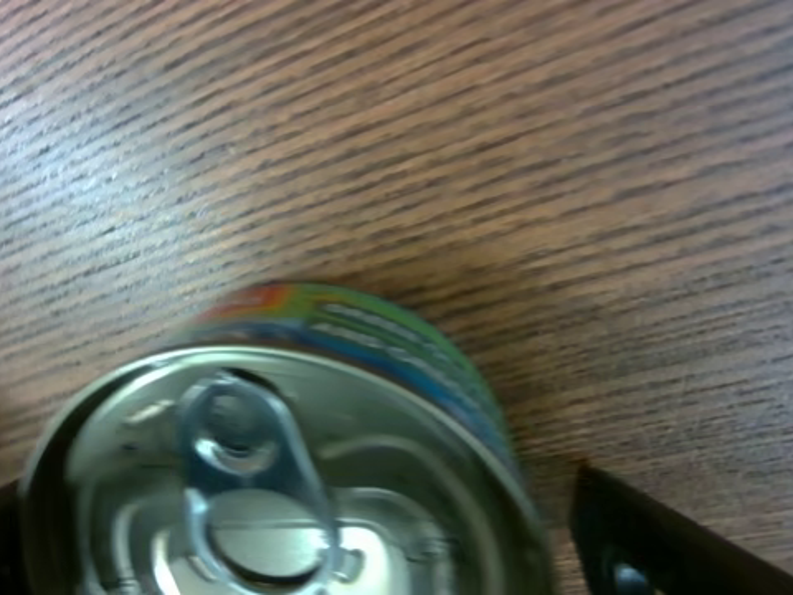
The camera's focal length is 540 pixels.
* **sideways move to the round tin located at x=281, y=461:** 0.5 centimeters left
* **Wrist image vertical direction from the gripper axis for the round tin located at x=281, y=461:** Up
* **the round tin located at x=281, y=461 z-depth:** 7.0 centimeters
